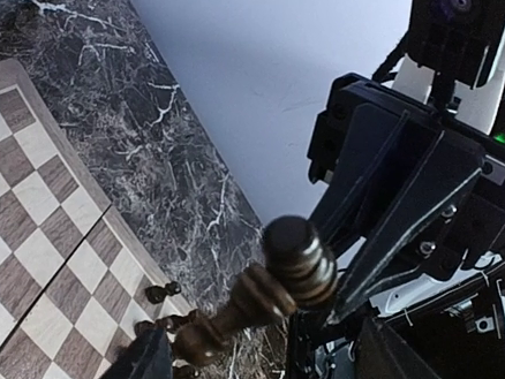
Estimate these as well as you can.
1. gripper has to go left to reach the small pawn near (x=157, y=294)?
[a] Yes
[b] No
[a]
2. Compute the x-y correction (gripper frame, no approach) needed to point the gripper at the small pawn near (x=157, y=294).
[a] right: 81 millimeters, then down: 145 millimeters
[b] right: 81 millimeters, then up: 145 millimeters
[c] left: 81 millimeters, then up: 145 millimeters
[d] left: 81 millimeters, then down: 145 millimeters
[d]
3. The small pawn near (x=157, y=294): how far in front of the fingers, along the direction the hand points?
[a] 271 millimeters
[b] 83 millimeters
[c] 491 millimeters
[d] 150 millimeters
[d]
